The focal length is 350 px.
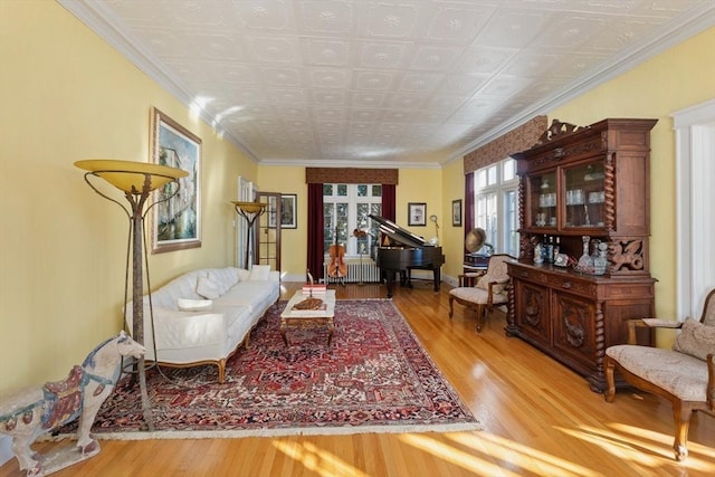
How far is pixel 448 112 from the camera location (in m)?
4.95

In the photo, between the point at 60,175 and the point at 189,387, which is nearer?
the point at 60,175

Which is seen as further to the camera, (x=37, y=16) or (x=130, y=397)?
(x=130, y=397)

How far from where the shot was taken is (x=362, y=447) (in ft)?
7.07

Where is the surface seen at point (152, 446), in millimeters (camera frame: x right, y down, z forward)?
(-1264, 1282, 2154)

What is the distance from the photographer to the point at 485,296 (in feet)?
15.1

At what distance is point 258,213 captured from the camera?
614 centimetres

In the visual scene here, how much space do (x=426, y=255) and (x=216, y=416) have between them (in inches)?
191

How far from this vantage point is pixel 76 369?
2043 millimetres

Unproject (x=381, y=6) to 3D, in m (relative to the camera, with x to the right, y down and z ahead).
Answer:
(0.18, -1.72, 2.59)

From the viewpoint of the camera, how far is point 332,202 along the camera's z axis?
870cm

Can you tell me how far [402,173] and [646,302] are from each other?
621cm

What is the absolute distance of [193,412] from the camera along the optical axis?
8.28ft

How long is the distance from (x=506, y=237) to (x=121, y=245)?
542cm

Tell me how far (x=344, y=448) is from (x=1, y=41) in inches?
120

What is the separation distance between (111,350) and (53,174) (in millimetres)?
1229

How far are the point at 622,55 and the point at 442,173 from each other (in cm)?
545

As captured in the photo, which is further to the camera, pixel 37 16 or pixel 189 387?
pixel 189 387

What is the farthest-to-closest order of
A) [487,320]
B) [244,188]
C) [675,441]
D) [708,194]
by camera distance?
[244,188]
[487,320]
[708,194]
[675,441]

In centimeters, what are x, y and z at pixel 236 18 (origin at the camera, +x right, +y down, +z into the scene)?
(-94, -172, 272)

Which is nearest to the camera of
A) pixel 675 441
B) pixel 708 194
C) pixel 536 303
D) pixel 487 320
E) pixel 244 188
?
pixel 675 441

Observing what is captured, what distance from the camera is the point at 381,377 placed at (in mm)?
3162

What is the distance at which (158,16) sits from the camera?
2.71 metres
